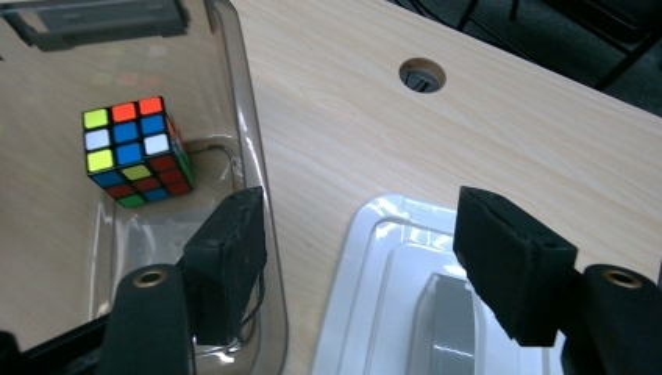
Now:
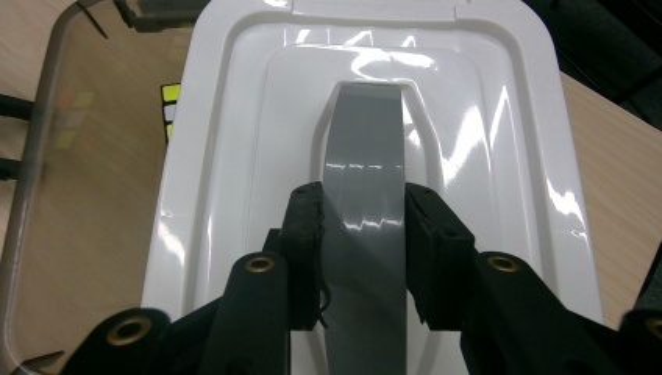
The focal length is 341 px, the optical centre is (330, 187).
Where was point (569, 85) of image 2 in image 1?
[537, 73]
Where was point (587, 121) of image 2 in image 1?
[563, 107]
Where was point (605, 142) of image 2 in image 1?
[585, 127]
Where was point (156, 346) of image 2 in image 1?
on the gripper
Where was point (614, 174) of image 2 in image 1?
[602, 158]
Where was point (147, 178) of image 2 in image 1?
[83, 222]
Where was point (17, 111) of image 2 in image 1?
out of view
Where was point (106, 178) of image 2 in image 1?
[35, 227]
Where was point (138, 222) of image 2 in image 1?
[71, 273]
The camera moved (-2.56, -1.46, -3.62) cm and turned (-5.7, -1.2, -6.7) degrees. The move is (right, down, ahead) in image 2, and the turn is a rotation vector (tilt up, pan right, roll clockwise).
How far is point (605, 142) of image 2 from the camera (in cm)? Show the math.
Match in image 1: (585, 127)
Lens distortion: small
With the camera's turn undone = (585, 127) rotated by (5.7, 1.2, 6.7) degrees = (609, 122)
Shift in y = 122 − 142 = -20 px
Pixels from centre = 122 − 187 = -65 px
Depth = (focal length × move down − pixels from centre × move ahead) ÷ shift = (341 × (-1.46) − (-65) × (-3.62)) ÷ (-20) = (-497.86 − 235.3) ÷ (-20) = -733.16 ÷ (-20) = 36.7 cm
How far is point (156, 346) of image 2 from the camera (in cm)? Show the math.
Match in image 1: it moves with the camera, so can't triangulate
Estimated depth ≈ 5.2 cm
